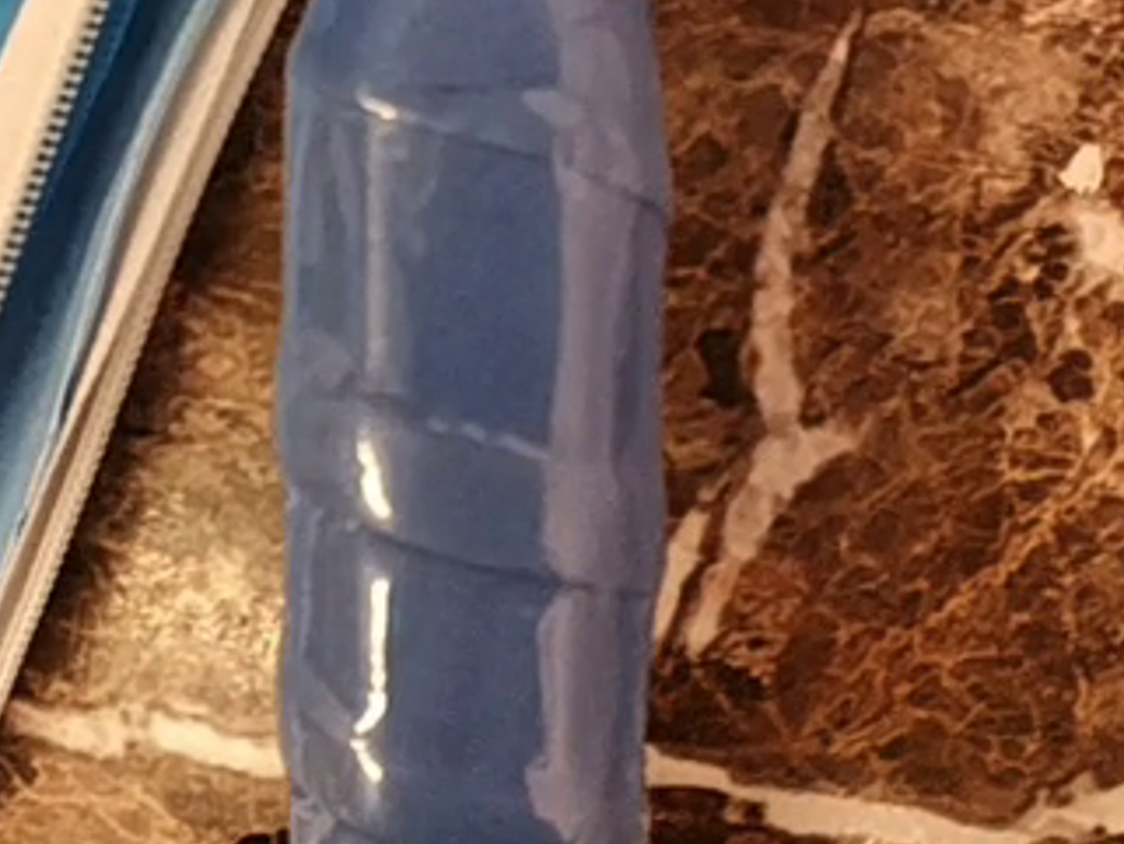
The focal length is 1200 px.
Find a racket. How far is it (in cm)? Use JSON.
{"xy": [470, 418], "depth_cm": 6.8}
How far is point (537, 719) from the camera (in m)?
0.069
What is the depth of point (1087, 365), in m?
0.120
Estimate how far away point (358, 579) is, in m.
0.069
